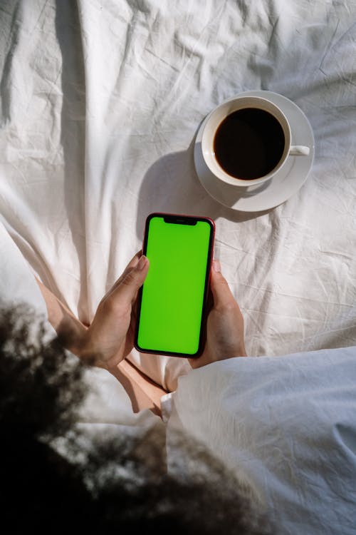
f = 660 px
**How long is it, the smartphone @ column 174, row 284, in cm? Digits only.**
15.5

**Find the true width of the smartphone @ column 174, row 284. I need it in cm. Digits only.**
7.1

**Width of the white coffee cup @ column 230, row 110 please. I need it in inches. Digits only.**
3.7

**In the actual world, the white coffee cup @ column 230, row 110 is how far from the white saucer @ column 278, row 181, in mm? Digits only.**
96

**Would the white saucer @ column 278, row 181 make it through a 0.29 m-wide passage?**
yes

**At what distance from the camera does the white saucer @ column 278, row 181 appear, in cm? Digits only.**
74.0

